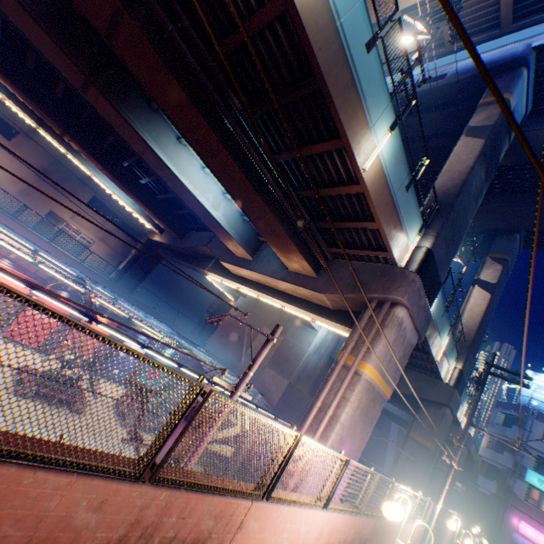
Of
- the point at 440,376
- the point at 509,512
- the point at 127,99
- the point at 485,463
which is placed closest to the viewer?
the point at 127,99

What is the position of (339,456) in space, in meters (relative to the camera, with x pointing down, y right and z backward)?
(4.18, 1.54, -6.18)

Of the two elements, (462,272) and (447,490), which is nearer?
(462,272)

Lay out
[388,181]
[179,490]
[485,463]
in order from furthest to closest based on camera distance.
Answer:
[485,463] → [388,181] → [179,490]

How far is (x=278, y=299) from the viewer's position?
1619cm

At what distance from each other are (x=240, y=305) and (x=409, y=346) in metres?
22.0

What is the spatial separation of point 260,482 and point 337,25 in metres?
10.1

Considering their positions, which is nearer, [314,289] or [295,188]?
[295,188]

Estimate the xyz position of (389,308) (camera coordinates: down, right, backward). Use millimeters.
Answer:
(1507, 4798, -11086)

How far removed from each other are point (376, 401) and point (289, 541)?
22.4 feet

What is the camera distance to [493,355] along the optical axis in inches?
549

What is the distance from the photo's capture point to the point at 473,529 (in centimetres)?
1995

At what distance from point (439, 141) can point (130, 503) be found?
26.2 meters

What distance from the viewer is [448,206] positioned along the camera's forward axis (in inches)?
498

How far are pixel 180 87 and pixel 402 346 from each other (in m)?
12.5

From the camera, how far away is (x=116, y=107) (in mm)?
11430

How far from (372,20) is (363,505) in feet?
78.7

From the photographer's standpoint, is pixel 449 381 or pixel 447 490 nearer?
pixel 449 381

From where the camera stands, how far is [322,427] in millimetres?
9523

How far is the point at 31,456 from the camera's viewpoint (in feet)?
7.65

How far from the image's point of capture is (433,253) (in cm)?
1204

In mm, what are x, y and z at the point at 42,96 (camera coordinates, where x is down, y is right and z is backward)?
(-11545, -15067, -17891)

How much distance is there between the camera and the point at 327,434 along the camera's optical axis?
9.59 meters
